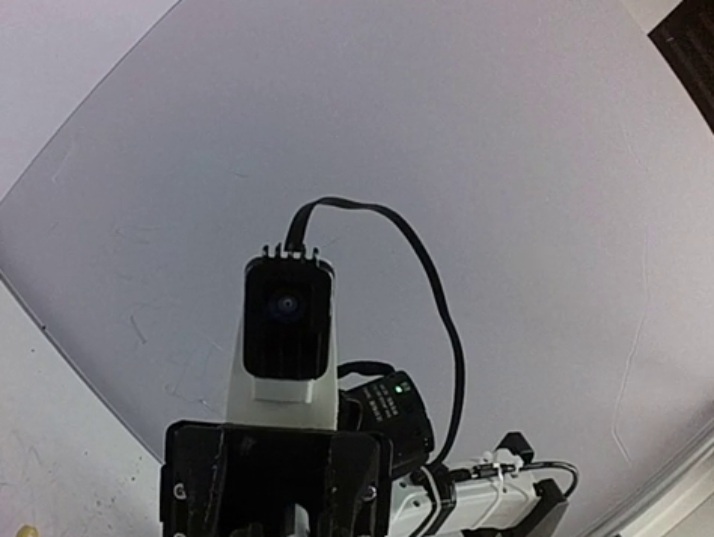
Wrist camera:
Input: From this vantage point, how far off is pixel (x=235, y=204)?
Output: 67 cm.
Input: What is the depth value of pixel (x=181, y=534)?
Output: 18 cm.
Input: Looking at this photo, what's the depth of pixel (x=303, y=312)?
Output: 20 cm.
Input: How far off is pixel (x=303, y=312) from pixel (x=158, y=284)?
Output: 55 cm.
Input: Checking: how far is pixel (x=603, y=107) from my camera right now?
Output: 64 cm.
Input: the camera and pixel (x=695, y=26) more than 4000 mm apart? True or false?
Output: False.
